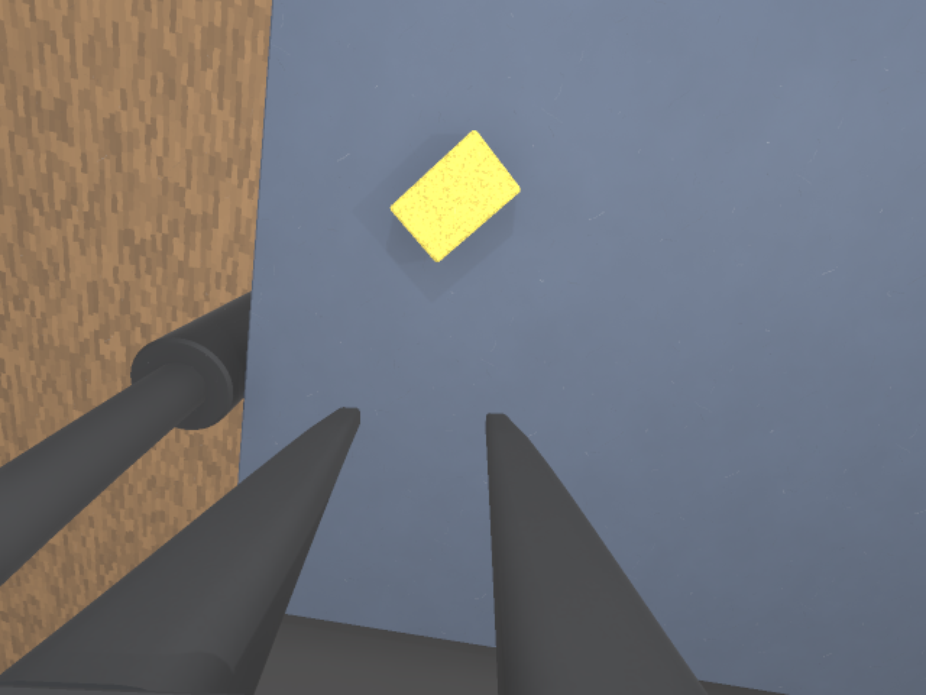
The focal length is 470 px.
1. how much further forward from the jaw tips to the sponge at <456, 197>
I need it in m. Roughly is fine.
0.26 m
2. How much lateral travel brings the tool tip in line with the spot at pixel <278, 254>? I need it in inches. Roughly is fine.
left 6 in
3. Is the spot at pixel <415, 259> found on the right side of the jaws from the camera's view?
no
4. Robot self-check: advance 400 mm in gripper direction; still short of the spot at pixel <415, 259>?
no
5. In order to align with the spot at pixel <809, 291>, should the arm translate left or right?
right
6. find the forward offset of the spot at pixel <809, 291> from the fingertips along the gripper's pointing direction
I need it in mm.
295 mm
